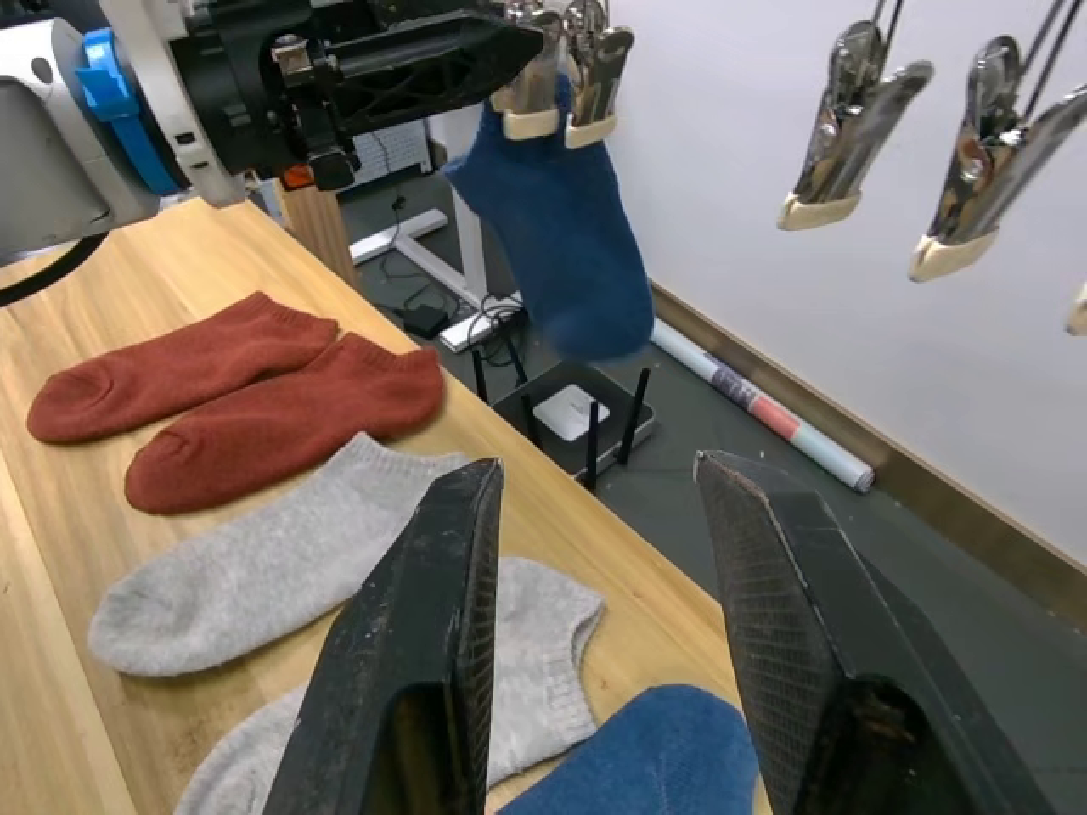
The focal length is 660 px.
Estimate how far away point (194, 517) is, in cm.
36.0
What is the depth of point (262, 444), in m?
0.380
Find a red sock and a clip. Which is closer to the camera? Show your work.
Red sock: pixel (126, 389), depth ≈ 42.1 cm
Clip: pixel (598, 46), depth ≈ 22.1 cm
Compare the depths: 22.1 < 42.1
Answer: clip
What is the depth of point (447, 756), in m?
0.062
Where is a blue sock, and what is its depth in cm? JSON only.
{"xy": [673, 751], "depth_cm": 26.0}
